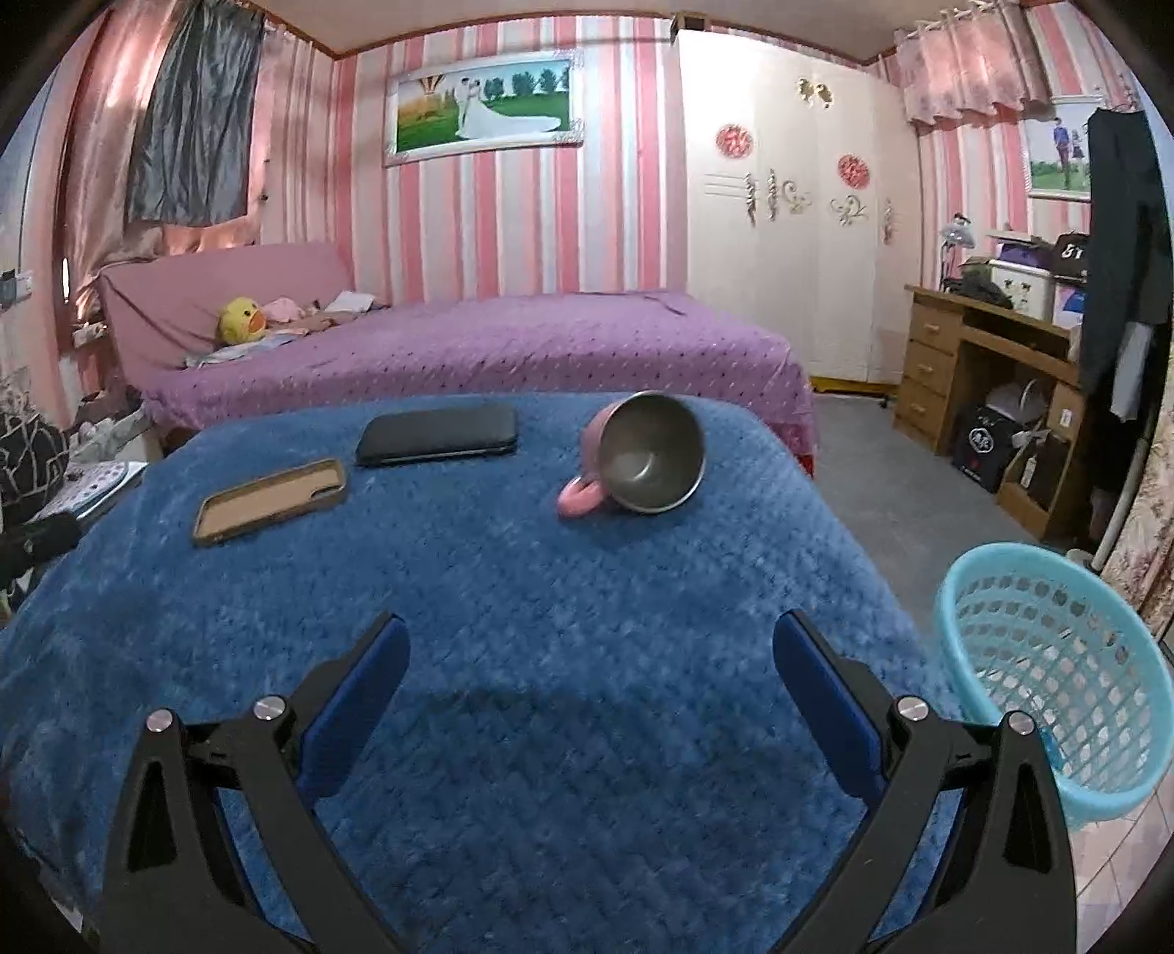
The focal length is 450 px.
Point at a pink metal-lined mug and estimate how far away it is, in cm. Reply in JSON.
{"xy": [642, 452], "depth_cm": 31.8}
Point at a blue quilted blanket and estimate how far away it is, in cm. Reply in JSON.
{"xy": [593, 763], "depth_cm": 14.8}
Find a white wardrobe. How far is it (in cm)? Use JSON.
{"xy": [800, 253], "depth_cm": 204.7}
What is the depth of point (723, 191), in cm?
192.1
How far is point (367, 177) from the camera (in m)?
2.283
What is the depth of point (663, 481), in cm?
31.2
